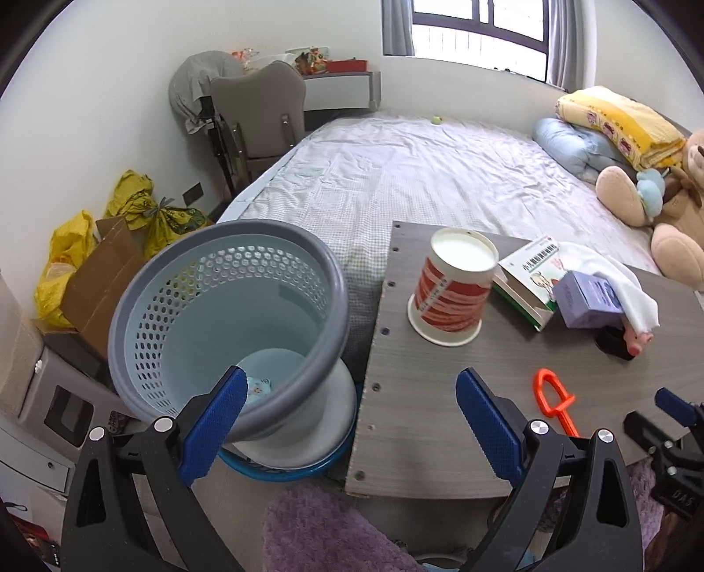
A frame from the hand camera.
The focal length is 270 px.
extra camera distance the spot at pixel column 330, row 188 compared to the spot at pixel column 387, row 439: 44.7 centimetres
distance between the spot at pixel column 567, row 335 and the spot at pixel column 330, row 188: 57.6 centimetres
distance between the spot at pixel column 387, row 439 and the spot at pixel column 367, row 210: 45.0 centimetres
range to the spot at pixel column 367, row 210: 53.0 centimetres
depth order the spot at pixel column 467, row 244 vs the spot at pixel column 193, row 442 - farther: the spot at pixel column 467, row 244
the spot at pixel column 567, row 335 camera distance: 21.5 centimetres
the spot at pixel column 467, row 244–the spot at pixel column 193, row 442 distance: 20.6 centimetres
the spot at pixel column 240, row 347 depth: 44.2 centimetres
